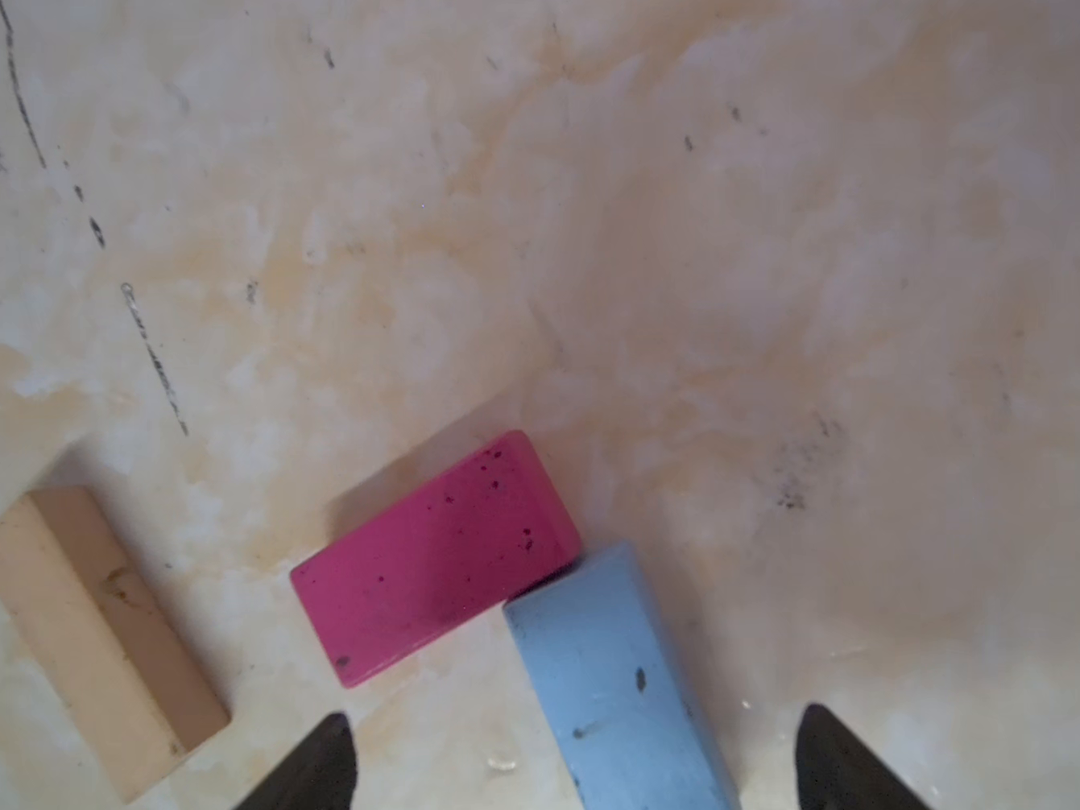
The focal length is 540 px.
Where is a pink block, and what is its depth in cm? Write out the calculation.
Pixel: (482, 533)
Edge pixels: (401, 500), (468, 619)
Apparent size = √((468 − 401)² + (619 − 500)²) = 137 px
Physical size ≈ 2.8 cm
Distance = focal length × physical size / apparent size = 540 × 2.8 / 137 = 11.0 cm
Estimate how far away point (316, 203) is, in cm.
13.6
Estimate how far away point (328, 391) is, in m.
0.14
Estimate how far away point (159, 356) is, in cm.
14.6
